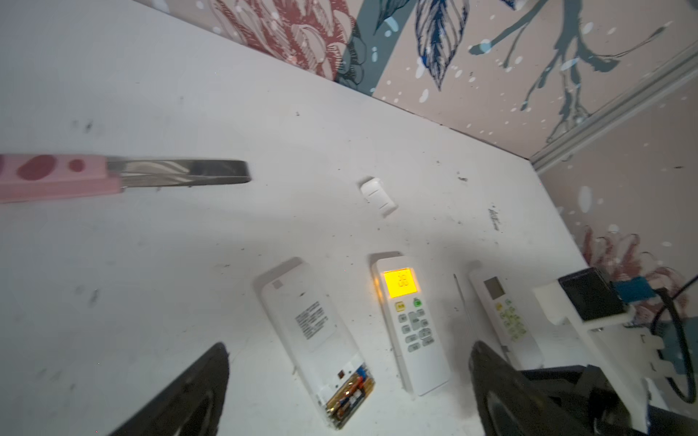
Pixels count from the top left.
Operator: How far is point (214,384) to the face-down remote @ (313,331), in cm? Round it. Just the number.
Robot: 14
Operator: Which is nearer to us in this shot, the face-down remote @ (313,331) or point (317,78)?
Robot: face-down remote @ (313,331)
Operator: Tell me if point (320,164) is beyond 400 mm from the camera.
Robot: no
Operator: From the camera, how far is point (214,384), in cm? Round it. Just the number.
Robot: 9
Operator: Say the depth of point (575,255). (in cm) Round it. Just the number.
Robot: 55
